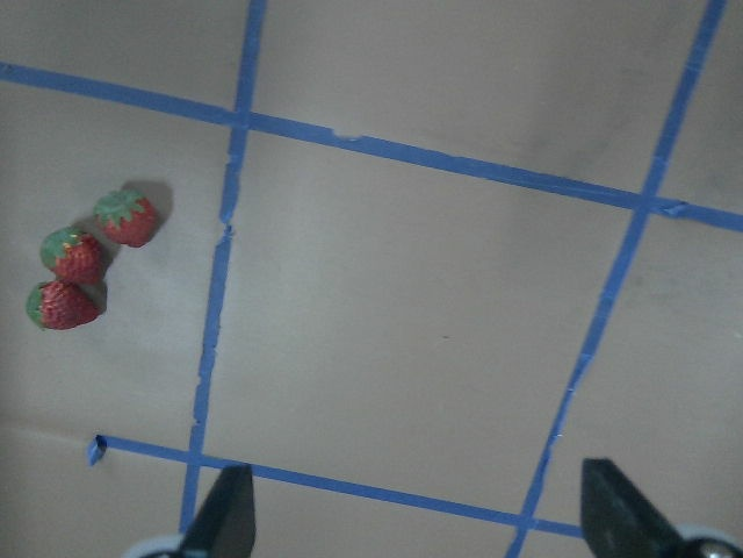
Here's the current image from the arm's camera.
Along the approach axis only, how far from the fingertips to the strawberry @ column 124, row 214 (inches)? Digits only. 5.8
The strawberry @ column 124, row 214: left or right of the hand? left
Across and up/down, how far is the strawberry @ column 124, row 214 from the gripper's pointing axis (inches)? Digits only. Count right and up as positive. [-6.0, 3.1]
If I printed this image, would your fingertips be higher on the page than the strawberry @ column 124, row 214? no
